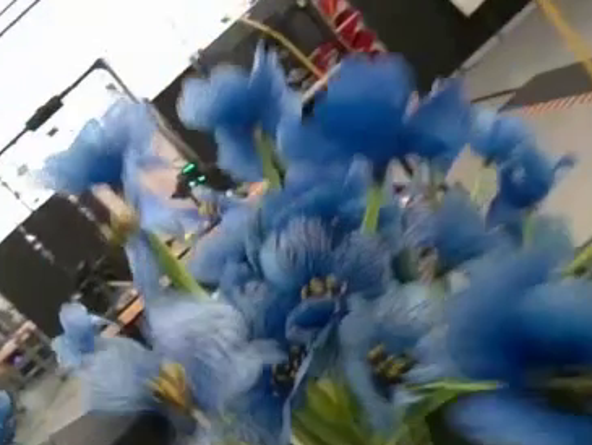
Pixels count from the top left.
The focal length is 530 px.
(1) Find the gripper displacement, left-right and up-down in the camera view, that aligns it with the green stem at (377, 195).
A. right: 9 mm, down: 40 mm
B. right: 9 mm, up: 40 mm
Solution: B.
